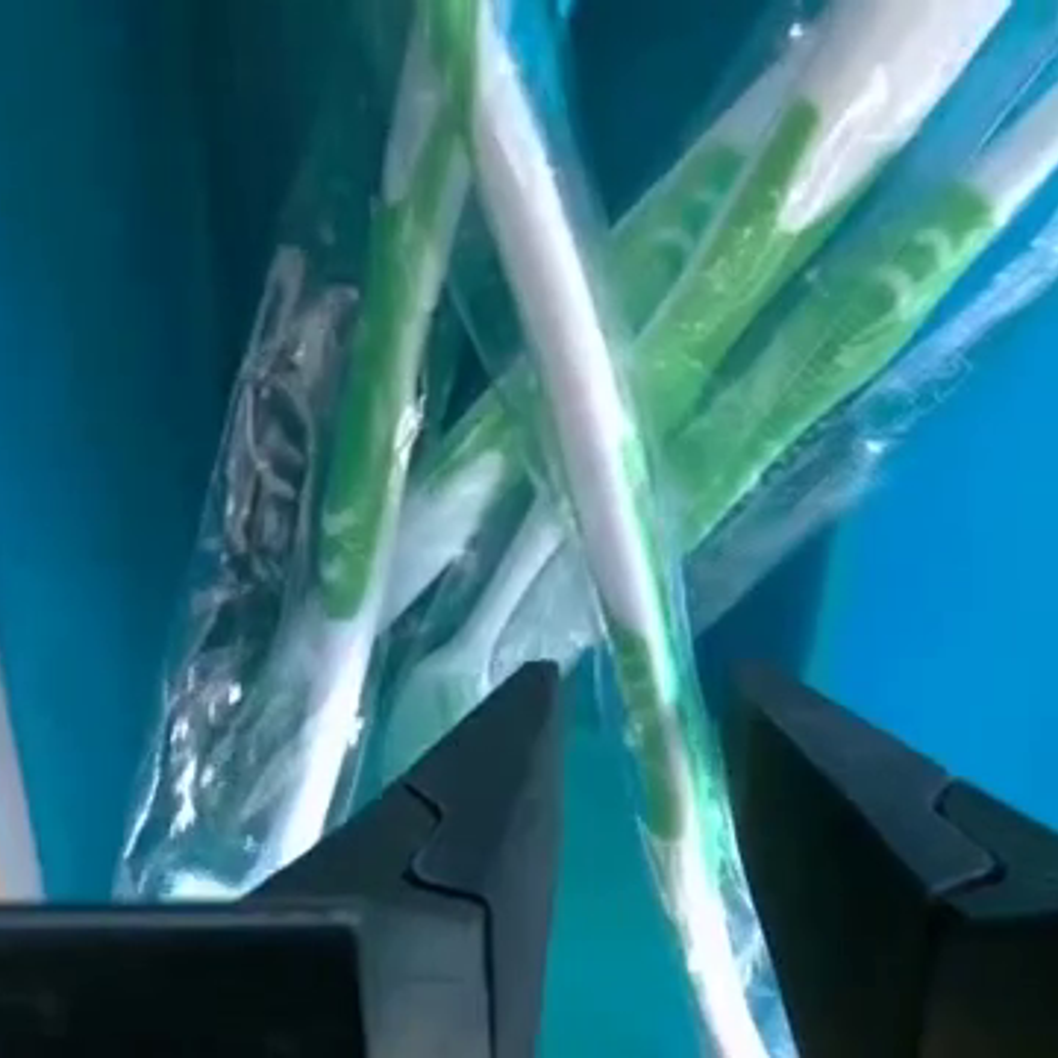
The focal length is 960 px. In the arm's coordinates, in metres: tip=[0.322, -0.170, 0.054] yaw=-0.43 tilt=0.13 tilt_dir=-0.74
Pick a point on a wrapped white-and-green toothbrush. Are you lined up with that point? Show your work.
Wrapped white-and-green toothbrush: pixel (545, 280)
Spot straight below the gripper: (657, 691)
Gap right in the picture ≈ -0.012 m
Gap up in the picture ≈ 0.046 m
Picture right, in the arm's axes = (cos(yaw), sin(yaw)) = (cos(-0.43), sin(-0.43)) = (0.909, -0.417)
Picture up, in the arm's axes = (-sin(yaw), cos(yaw)) = (0.417, 0.909)
Move = gap right × picture right + gap up × picture up = -0.012 × (0.909, -0.417) + 0.046 × (0.417, 0.909) = (0.008, 0.047) m
Target = tip + move = (0.322, -0.170) + (0.008, 0.047) = (0.330, -0.123) m
Length of the move = √(0.008² + 0.047²) = 0.048 m
Lined up (within 0.02 m)? 0.048 ≥ 0.02, so no
